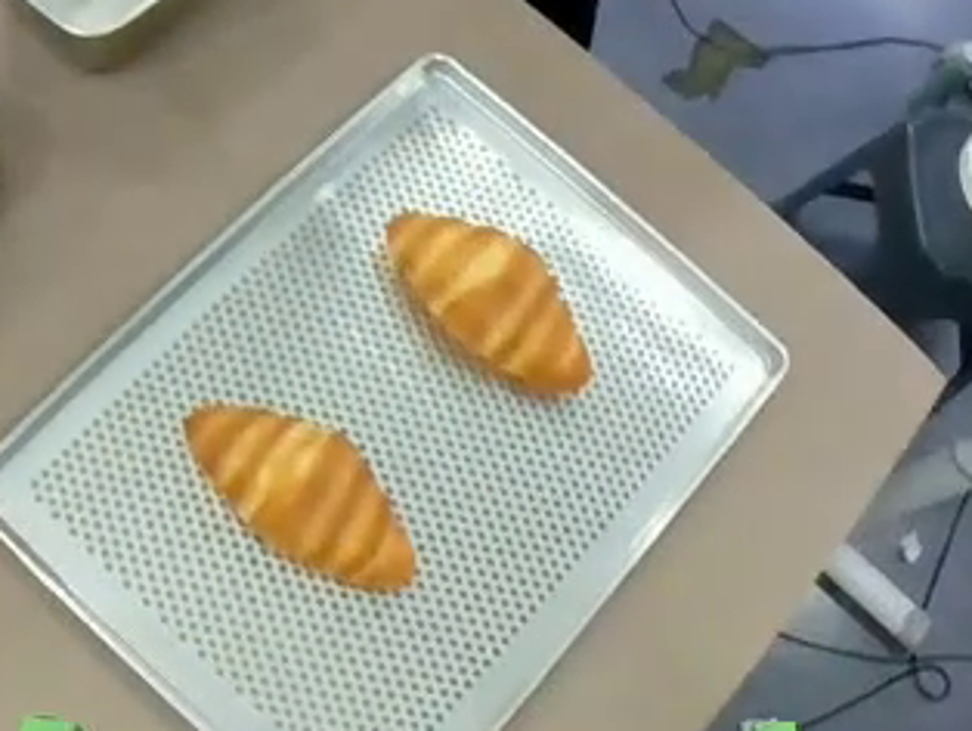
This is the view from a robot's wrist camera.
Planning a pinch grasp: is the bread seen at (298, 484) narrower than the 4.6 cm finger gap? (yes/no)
no
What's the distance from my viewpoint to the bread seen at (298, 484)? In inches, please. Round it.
Close to 23 in.
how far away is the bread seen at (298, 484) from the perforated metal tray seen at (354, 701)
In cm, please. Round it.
Approximately 12 cm.
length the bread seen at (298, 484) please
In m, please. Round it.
Roughly 0.13 m at its longest.
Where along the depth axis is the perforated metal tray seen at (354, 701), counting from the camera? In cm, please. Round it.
60 cm or so.
